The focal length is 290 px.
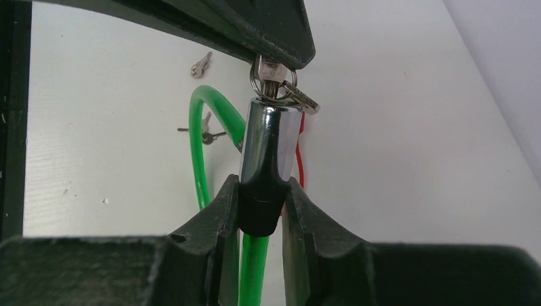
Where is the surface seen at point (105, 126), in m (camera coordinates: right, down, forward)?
(-0.185, -0.030, 0.324)

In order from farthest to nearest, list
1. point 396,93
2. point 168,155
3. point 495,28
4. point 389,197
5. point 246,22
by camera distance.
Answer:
1. point 495,28
2. point 396,93
3. point 389,197
4. point 168,155
5. point 246,22

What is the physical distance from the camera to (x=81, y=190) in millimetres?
295

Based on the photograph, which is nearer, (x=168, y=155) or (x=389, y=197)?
(x=168, y=155)

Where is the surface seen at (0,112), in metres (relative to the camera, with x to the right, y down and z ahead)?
(-0.285, -0.042, 0.301)

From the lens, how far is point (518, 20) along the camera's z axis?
486mm

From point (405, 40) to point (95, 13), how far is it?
49.1 cm

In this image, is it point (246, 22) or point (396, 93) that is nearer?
point (246, 22)

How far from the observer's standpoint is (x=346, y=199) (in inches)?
14.69

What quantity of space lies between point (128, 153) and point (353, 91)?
32.2cm

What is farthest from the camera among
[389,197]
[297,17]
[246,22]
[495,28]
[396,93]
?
[495,28]

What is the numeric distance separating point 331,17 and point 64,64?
0.396m

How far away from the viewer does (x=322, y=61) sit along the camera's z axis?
0.446 metres

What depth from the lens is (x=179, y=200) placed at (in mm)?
318

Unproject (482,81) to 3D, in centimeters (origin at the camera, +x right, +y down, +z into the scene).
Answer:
(39.1, -13.2, 53.6)

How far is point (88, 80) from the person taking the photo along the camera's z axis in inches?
13.25

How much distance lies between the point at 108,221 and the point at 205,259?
0.287 m

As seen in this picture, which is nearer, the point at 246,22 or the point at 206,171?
the point at 246,22

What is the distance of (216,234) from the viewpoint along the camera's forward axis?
7.8 centimetres

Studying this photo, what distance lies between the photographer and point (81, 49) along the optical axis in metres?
0.347

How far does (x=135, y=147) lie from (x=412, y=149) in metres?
0.376

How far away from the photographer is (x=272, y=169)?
0.115 m

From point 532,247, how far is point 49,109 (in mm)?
661
